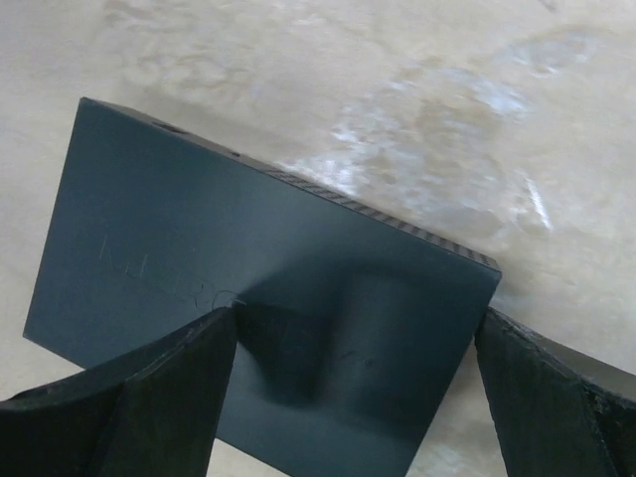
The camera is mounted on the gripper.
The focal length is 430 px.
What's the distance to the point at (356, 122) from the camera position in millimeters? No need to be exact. 160 millimeters
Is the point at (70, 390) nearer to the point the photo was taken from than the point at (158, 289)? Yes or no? yes
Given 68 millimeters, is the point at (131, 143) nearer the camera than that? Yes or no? no
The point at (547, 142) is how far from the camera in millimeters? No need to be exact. 141 millimeters
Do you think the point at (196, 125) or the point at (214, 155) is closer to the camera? the point at (214, 155)
